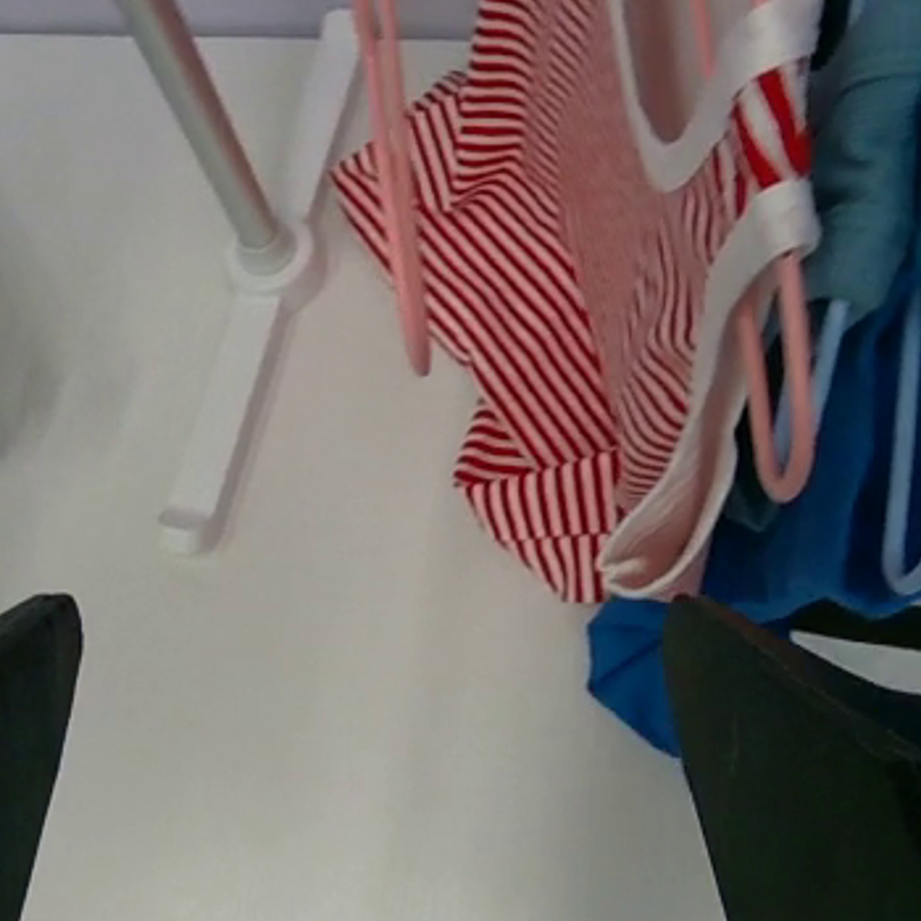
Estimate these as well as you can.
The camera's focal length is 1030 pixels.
the teal garment @ column 874, row 82 sideways correction:
10.1 cm to the right
fingertip approach offset of the teal garment @ column 874, row 82:
11.0 cm
